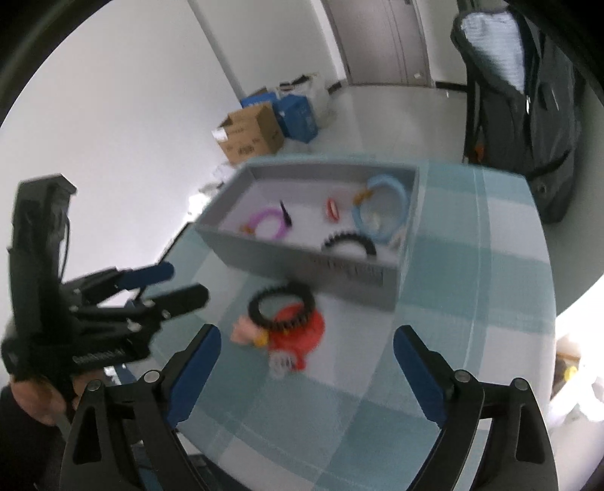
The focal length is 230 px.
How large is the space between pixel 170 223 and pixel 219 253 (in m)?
0.924

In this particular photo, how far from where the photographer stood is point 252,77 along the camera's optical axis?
1.055 meters

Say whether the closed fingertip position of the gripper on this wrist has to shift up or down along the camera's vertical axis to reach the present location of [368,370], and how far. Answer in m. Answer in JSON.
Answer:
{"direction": "down", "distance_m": 0.037}

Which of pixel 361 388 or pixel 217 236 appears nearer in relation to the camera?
pixel 361 388

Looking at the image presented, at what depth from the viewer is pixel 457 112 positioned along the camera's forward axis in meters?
1.115

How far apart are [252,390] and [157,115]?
1.099 m

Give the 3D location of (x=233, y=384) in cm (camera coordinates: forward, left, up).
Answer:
(16.3, 6.0, -9.9)

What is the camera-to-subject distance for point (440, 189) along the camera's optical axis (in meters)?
0.219

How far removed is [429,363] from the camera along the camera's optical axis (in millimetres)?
74

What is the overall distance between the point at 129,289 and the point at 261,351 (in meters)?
0.134

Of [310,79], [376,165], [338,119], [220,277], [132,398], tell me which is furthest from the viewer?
[338,119]

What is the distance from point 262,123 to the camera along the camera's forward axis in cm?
87.7

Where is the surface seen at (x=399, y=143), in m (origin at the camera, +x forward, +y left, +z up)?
(1.013, -0.468, 0.605)

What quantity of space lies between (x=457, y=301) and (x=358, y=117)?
61.07 inches

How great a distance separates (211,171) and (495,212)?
1178 millimetres

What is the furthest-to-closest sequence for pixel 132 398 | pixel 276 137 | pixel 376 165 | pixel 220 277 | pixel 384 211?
pixel 276 137, pixel 220 277, pixel 384 211, pixel 376 165, pixel 132 398

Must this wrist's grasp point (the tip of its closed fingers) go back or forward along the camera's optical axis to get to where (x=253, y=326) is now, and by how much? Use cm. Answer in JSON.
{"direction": "forward", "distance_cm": 3.9}

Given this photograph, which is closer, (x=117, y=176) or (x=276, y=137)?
(x=117, y=176)

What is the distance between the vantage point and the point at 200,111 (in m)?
0.864

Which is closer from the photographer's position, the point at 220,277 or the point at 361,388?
the point at 361,388

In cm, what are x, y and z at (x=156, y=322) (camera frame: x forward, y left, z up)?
(11.5, 9.1, -3.6)

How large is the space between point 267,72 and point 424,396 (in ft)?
5.520

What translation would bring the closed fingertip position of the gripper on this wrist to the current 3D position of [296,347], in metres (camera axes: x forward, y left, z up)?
(0.034, 0.009, -0.026)

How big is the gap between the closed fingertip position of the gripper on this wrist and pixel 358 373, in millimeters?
54

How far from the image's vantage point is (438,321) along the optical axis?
147 millimetres

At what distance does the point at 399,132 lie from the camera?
3.537 feet

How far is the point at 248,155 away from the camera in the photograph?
100.4 centimetres
